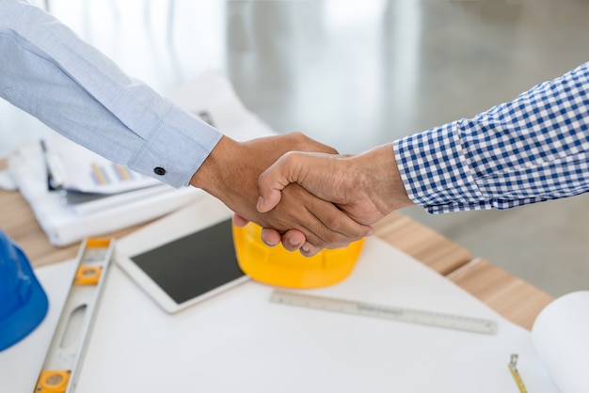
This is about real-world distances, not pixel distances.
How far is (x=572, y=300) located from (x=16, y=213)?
108cm

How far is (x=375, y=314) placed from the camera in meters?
1.19

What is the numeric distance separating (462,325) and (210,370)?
1.36 feet

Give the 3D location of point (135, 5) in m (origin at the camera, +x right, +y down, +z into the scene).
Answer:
(-0.94, -1.12, 4.14)

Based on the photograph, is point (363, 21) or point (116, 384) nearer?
point (116, 384)

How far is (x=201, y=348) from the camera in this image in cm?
113

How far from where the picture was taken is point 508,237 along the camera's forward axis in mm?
2373

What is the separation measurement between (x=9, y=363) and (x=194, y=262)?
363 millimetres

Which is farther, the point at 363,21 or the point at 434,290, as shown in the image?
the point at 363,21

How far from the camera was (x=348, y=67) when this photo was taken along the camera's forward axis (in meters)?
3.51

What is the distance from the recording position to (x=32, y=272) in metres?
1.19

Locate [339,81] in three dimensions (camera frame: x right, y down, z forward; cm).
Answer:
(21, -55, 336)

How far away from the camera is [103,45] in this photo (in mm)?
3594

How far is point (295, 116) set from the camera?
120 inches

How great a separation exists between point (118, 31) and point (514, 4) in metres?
2.30

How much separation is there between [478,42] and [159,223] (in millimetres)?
2739

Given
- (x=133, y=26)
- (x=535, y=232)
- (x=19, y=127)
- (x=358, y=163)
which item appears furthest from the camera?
(x=133, y=26)

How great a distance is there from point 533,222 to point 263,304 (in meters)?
1.51

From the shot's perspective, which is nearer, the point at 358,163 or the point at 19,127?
the point at 358,163

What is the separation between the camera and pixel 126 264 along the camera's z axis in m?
1.32

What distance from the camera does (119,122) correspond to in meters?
1.19

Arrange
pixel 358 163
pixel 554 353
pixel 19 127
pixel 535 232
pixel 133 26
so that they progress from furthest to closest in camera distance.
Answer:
pixel 133 26, pixel 19 127, pixel 535 232, pixel 358 163, pixel 554 353

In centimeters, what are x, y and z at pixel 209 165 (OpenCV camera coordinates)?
(-15, -6, 126)
